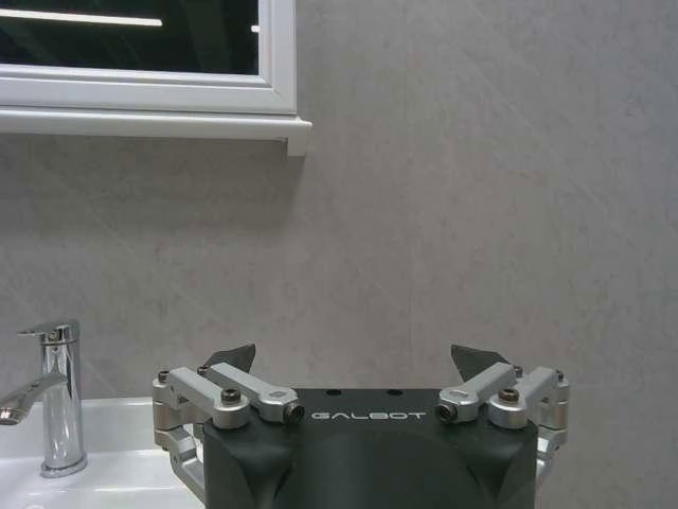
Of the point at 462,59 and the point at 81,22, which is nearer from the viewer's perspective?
the point at 81,22

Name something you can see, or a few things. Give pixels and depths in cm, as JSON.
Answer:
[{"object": "tap", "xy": [52, 398], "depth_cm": 51.5}]

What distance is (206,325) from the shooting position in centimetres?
62.8

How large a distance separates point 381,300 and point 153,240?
0.365 metres

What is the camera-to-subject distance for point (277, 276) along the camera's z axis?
0.645 metres

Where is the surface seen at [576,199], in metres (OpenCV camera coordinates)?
(0.417, -0.097, 0.704)

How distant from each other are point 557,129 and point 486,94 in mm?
139

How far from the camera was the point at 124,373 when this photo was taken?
0.609m

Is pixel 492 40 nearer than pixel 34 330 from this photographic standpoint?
No

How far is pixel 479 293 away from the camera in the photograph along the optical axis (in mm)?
685

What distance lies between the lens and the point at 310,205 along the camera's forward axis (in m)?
0.654

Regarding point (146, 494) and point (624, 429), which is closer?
point (146, 494)

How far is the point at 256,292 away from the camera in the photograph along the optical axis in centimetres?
64.0

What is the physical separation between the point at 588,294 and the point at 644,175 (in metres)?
0.234

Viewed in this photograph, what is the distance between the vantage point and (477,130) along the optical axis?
0.687 m

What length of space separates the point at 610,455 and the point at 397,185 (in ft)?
1.941

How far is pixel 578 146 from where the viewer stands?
2.317ft

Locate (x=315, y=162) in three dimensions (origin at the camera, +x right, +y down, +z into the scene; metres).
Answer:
(-0.029, -0.149, 0.656)
